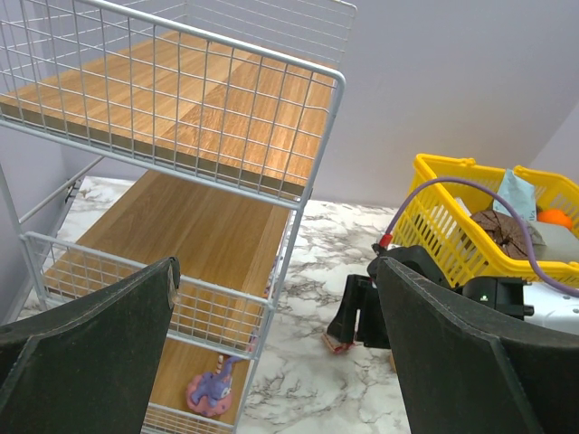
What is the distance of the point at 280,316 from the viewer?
638mm

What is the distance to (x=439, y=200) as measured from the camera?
26.03 inches

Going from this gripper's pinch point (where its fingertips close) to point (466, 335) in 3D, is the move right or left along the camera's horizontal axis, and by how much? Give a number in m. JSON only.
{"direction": "right", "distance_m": 0.043}

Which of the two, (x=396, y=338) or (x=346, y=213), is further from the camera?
(x=346, y=213)

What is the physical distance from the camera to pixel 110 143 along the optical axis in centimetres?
20.4

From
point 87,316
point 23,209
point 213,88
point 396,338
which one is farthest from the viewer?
point 23,209

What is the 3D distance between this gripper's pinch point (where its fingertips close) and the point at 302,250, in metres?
0.642

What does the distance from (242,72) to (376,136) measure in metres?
0.591

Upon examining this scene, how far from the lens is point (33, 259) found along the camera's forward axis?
0.276 metres

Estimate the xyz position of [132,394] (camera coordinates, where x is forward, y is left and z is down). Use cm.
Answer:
(10.8, 4.9, 5.4)

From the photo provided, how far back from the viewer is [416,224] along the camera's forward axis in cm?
75.3

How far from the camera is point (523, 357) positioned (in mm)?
56

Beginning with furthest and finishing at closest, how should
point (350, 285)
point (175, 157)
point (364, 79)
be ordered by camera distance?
point (364, 79) → point (350, 285) → point (175, 157)

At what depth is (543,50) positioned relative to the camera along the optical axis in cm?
78.6

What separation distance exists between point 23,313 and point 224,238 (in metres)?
0.377

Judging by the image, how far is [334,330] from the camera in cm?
55.8

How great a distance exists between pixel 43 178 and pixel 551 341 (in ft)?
2.611

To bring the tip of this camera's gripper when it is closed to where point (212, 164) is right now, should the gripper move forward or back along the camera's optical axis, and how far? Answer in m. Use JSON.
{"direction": "forward", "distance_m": 0.056}

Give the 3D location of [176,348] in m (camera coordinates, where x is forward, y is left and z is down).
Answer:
(0.532, 0.174, 0.192)

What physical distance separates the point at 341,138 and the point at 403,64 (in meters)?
0.207

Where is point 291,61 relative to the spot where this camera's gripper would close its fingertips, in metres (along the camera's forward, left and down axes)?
(0.014, -0.006, -0.093)

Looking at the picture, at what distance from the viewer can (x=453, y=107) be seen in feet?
2.767

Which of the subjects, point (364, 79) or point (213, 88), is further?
point (364, 79)

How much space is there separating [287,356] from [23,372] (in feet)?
1.814

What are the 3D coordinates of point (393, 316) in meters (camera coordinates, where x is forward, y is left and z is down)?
(0.127, -0.036, 0.034)

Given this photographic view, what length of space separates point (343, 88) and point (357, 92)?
67.3 centimetres
